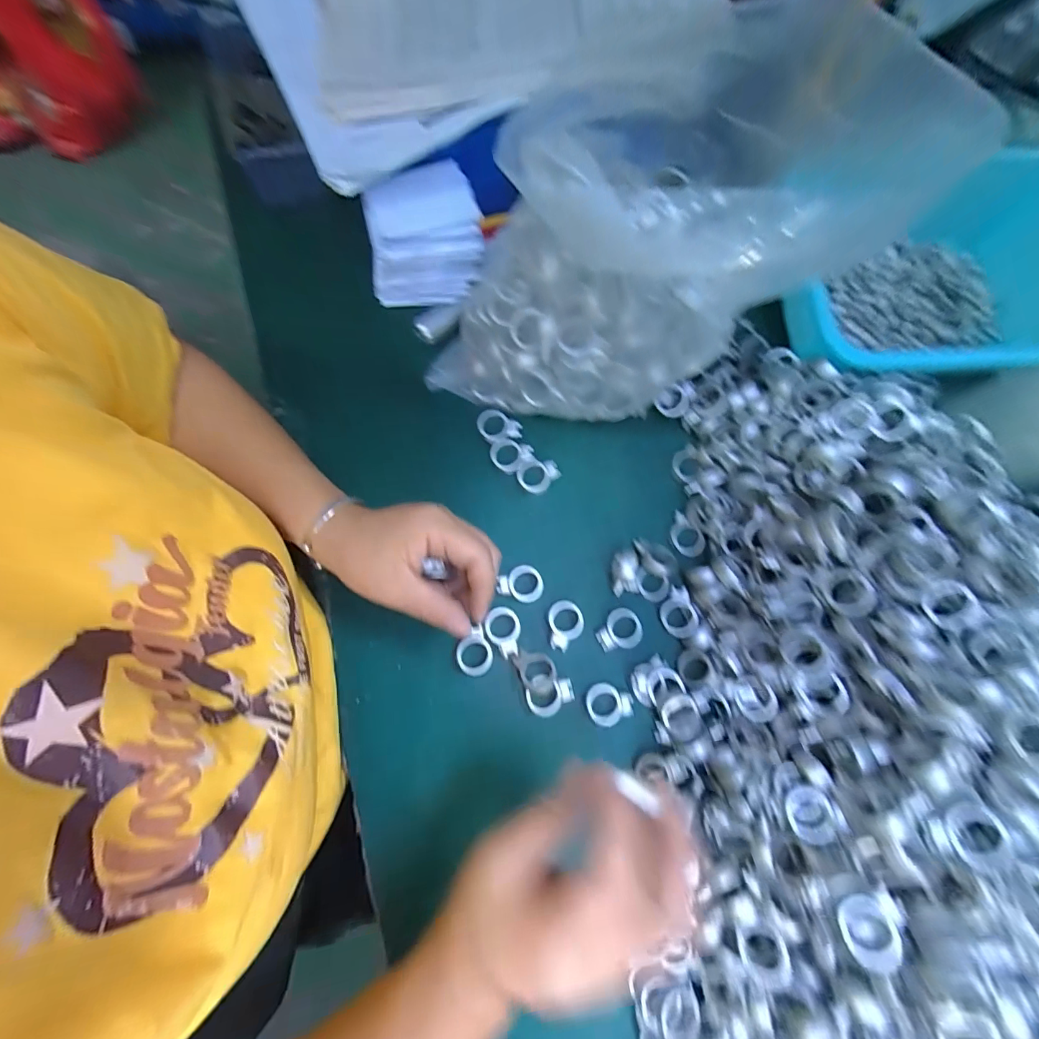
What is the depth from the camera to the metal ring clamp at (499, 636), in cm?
32.6
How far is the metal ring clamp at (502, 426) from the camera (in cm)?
36.2
